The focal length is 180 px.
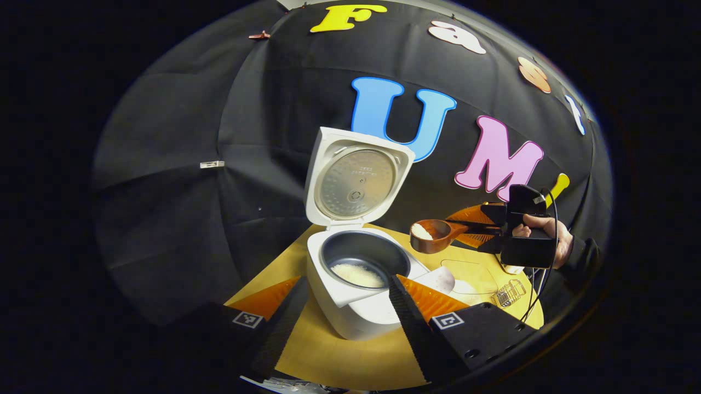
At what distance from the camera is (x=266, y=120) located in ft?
1.828

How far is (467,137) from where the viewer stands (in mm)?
438

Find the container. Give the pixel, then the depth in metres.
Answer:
(471,276), 0.490 metres

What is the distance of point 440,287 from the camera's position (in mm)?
240

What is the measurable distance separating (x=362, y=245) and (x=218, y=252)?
23.42 inches

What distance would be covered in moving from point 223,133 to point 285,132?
0.244 metres

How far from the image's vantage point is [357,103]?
0.476 metres

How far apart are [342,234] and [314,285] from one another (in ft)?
0.508

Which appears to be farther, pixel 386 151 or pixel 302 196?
pixel 302 196

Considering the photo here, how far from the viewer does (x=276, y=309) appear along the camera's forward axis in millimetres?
82

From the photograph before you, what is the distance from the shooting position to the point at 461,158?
0.483 meters

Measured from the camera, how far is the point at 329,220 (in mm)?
408

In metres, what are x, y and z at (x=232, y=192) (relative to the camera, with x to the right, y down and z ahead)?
(-0.470, -0.039, 0.587)

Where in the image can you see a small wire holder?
[509,293]

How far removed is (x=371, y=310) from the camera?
0.187 meters

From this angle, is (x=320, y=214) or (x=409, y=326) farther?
(x=320, y=214)

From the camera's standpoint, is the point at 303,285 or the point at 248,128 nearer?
the point at 303,285

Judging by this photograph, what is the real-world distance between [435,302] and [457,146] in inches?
21.72

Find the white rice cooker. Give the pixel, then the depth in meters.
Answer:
(350, 312), 0.190 meters

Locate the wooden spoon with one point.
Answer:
(435, 236)

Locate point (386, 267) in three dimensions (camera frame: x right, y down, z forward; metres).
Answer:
(0.096, 0.201, 0.430)
